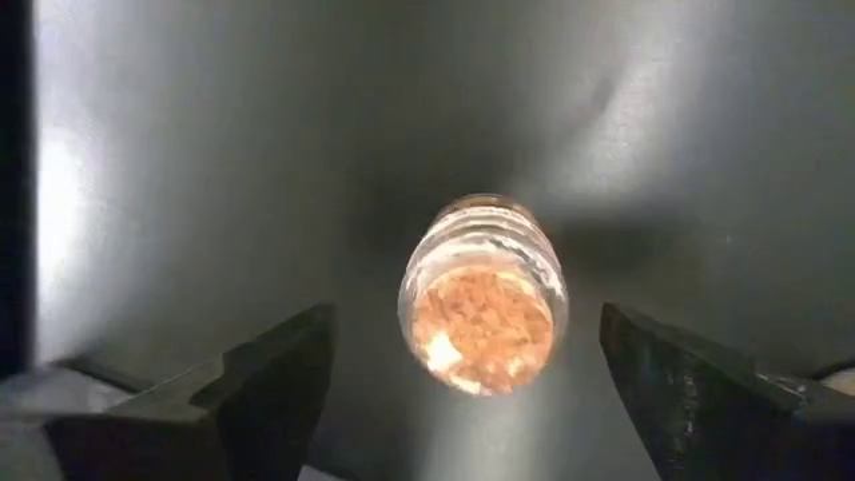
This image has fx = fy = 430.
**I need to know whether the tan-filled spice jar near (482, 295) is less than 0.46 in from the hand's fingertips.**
nope

